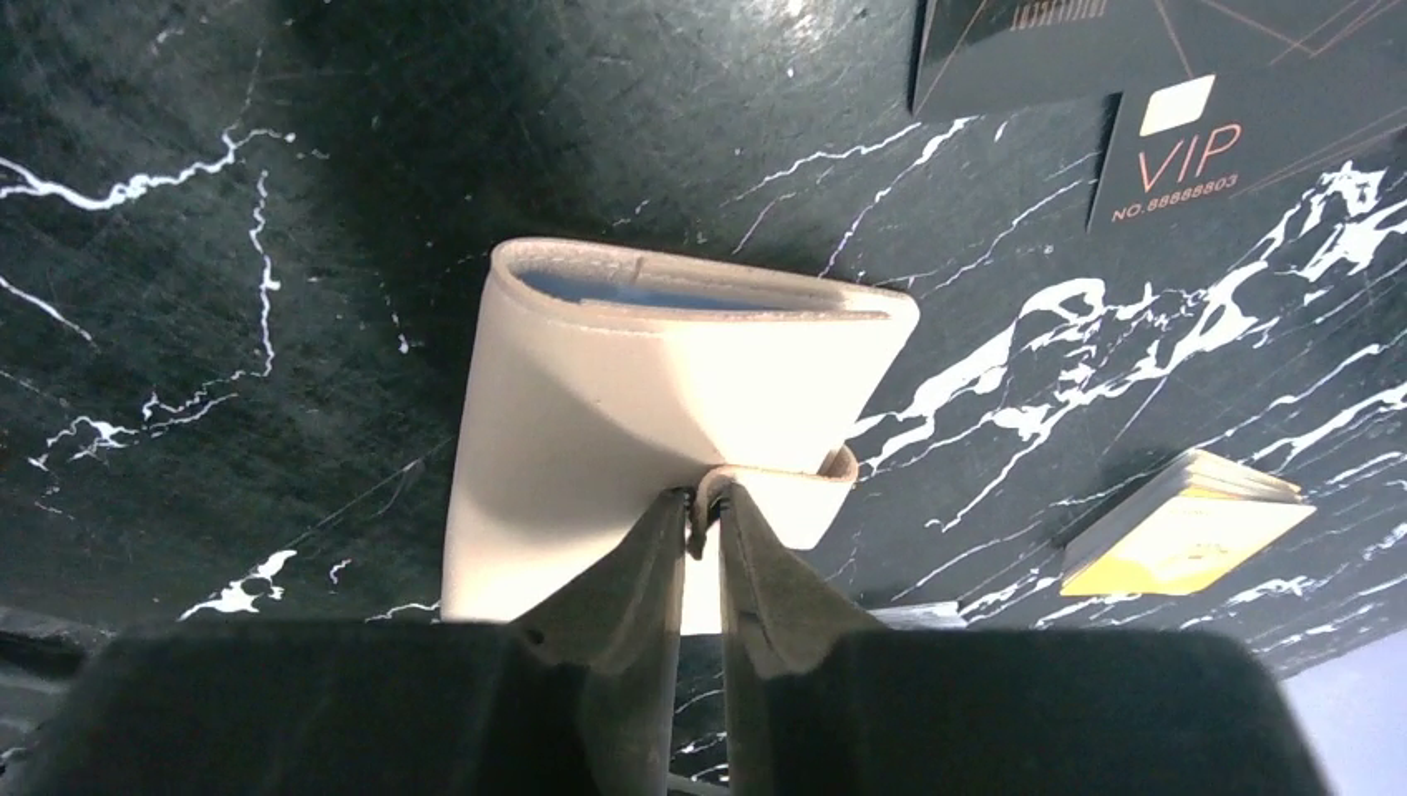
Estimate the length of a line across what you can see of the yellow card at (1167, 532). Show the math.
Real span ≈ 7.3 cm
Edges: (1074, 596), (1257, 471)
Span in the image = √((1257 − 1074)² + (596 − 471)²) = 222 px
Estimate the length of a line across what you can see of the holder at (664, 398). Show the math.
Real span ≈ 7.9 cm
Edges: (461, 422), (853, 482)
Span in the image = √((853 − 461)² + (482 − 422)²) = 397 px
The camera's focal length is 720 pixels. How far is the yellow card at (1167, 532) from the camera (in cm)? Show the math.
Distance = focal length × real span / span in the image = 720 × 7.3 / 222 = 23.7 cm
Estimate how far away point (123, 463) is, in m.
0.123
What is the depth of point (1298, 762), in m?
0.031
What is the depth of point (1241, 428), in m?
0.220
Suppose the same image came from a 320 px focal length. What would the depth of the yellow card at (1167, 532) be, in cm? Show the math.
Distance = focal length × real span / span in the image = 320 × 7.3 / 222 = 10.5 cm
